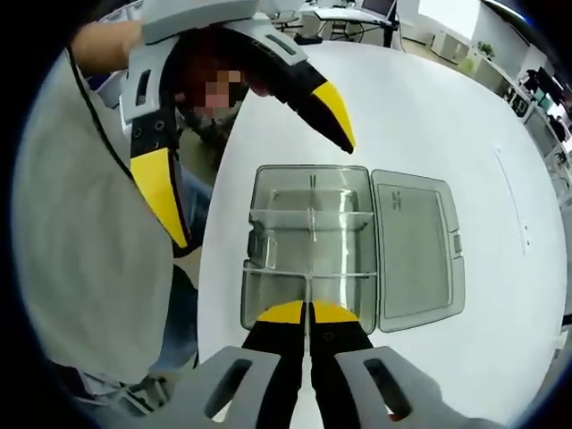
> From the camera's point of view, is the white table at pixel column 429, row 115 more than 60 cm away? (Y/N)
N
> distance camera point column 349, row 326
7.4 cm
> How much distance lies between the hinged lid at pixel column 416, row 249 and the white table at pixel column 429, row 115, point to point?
29.3 cm
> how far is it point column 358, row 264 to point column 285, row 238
8.6 cm
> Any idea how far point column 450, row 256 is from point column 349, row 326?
18.2 cm
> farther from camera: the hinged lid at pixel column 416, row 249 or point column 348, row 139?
The hinged lid at pixel column 416, row 249
